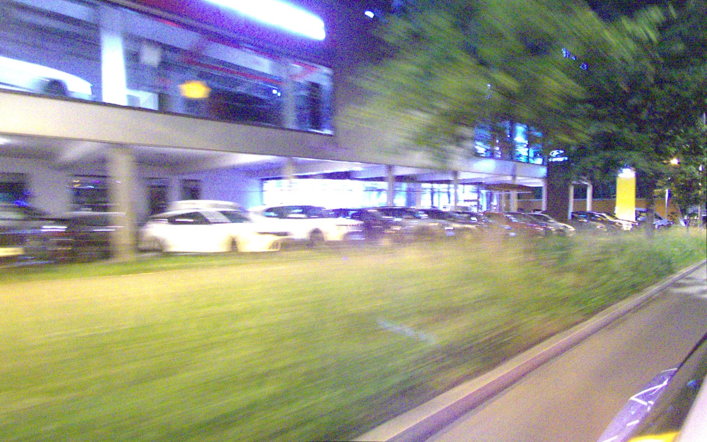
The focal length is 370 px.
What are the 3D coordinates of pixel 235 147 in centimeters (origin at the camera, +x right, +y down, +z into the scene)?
(-403, -238, 1307)

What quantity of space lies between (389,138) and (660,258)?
308 inches

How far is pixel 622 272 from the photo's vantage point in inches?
252

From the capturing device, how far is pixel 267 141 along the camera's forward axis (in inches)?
546

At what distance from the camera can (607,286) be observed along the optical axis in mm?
6483

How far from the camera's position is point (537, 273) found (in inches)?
218

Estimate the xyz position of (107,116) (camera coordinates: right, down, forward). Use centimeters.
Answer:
(-698, -278, 1058)

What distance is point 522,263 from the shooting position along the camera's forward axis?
6.34 meters

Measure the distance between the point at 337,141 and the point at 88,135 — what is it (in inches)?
354

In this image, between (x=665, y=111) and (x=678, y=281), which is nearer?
(x=678, y=281)

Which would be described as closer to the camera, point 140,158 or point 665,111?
point 665,111

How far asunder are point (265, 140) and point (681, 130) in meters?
15.5

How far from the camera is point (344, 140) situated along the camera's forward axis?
53.3ft

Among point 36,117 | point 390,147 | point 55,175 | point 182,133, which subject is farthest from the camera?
point 55,175

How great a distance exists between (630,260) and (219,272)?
347 inches

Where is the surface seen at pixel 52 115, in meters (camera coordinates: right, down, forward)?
(-7.94, -2.61, 9.80)

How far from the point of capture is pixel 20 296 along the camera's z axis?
502cm

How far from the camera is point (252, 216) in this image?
34.7ft

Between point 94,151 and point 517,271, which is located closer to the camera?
point 517,271

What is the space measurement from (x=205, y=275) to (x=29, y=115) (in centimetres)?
709

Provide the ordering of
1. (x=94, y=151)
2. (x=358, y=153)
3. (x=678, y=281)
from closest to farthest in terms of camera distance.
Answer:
(x=678, y=281) → (x=94, y=151) → (x=358, y=153)

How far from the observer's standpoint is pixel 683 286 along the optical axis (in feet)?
27.2

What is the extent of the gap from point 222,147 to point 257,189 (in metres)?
16.0
